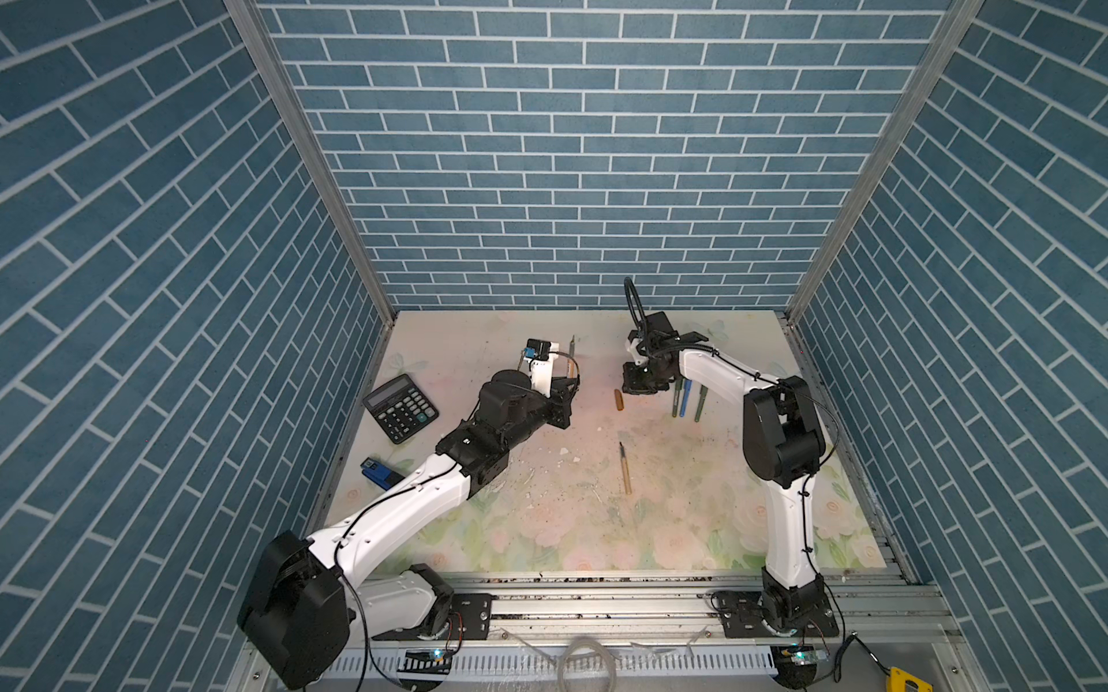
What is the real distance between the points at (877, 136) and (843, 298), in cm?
36.1
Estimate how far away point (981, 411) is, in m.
0.695
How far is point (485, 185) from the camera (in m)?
0.964
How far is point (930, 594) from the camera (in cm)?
79.5
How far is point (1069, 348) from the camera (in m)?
0.573
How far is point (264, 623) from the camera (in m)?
0.418
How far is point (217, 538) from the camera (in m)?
0.666
